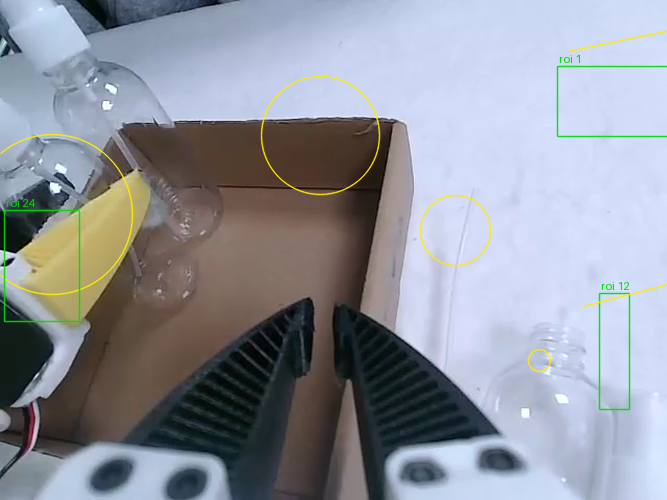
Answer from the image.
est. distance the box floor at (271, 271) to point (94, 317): 109 millimeters.
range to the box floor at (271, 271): 297 millimeters.
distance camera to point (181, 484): 73 millimeters.
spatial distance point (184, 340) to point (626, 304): 254 millimeters.
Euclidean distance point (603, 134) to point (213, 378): 311 millimeters.
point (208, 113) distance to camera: 397 millimeters.
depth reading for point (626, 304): 257 millimeters.
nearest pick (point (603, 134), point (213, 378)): Point (213, 378).
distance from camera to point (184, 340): 286 millimeters.
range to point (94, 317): 286 millimeters.
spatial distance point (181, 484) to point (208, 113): 368 millimeters.
